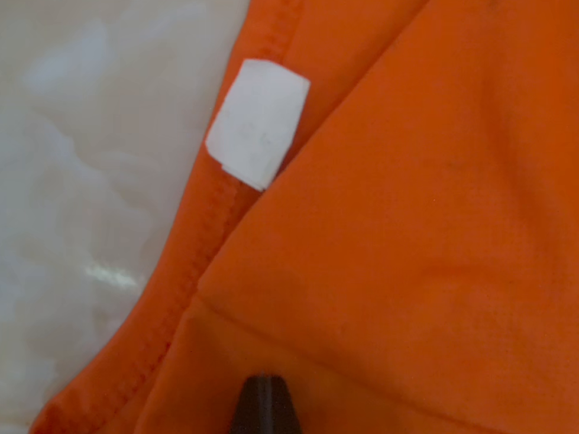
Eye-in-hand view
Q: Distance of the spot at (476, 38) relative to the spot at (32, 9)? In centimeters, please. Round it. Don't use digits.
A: eleven centimetres
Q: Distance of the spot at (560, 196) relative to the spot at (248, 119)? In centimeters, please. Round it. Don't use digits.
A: seven centimetres
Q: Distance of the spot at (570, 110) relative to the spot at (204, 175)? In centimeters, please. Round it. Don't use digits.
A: nine centimetres
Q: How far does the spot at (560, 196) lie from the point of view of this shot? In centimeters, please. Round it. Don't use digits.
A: ten centimetres
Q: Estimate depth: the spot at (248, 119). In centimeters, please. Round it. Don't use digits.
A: nine centimetres
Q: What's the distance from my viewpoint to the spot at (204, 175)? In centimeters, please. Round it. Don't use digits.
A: nine centimetres
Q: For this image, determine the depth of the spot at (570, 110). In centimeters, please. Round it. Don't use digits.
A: ten centimetres
